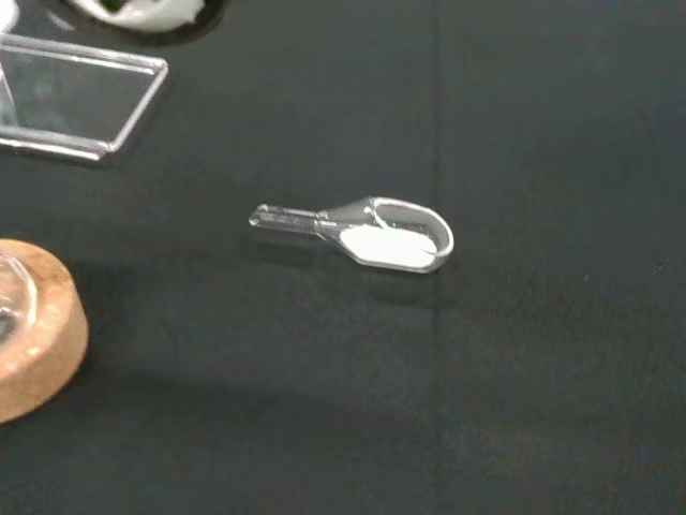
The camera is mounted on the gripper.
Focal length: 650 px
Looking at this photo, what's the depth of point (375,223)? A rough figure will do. 34 centimetres
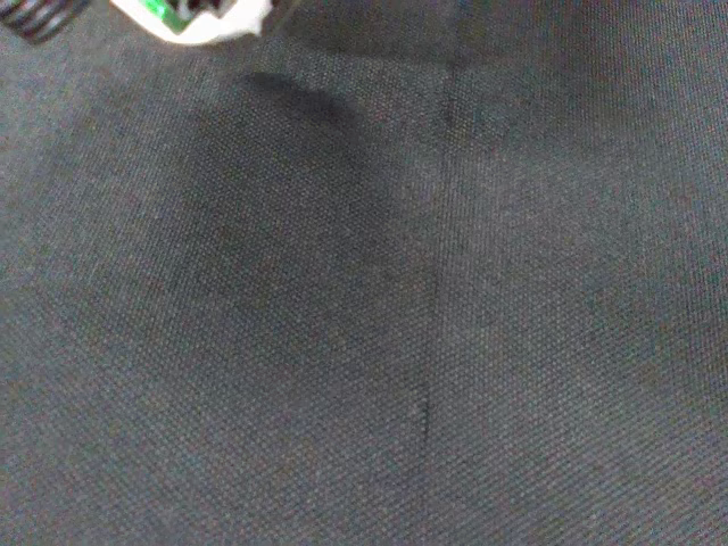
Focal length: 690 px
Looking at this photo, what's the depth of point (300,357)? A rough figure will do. 10 centimetres
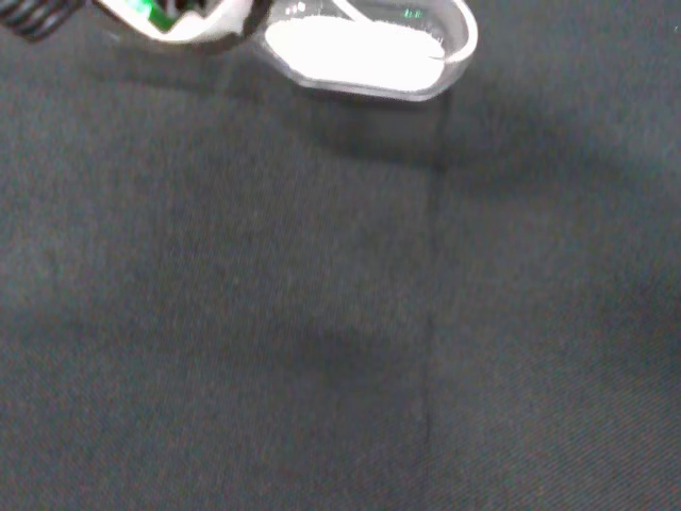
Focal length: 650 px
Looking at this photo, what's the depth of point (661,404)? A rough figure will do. 14 centimetres
